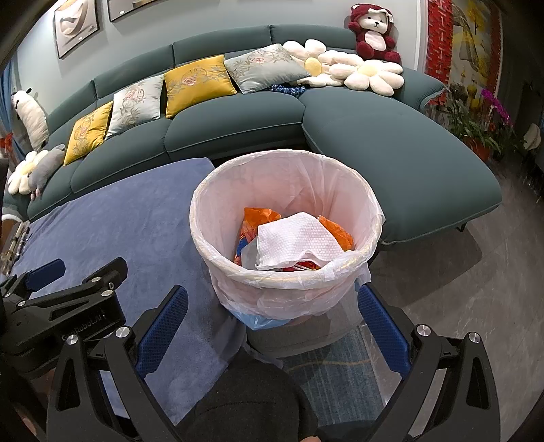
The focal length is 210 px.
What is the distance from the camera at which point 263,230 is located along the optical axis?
0.316 metres

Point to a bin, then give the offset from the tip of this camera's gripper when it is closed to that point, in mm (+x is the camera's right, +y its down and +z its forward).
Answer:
(287, 282), offset (11, 11, 54)

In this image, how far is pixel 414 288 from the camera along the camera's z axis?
27.29 inches

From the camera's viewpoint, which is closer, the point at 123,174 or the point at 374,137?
the point at 374,137

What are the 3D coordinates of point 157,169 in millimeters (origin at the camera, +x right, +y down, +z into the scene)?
(-328, -167, 517)

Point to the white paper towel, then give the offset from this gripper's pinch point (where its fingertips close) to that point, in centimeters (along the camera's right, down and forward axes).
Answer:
(296, 242), offset (3.0, -1.8, 15.1)

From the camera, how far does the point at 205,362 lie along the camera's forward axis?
0.713 feet

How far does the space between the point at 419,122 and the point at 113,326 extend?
3.711 ft

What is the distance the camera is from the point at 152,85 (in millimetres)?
966

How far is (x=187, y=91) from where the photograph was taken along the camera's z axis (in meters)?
0.962

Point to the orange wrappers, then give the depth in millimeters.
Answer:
[258,218], 367 millimeters

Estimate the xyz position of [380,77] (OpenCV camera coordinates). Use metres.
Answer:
(0.692, -0.977, 0.965)

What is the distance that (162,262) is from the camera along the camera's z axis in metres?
0.319

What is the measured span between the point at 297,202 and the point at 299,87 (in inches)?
39.45

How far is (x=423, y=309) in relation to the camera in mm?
630

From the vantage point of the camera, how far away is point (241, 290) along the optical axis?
0.237 m

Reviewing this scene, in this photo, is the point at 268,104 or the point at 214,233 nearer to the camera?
the point at 214,233

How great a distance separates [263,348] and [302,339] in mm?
81

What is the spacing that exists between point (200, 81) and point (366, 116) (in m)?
0.933

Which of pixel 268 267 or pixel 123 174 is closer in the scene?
pixel 268 267
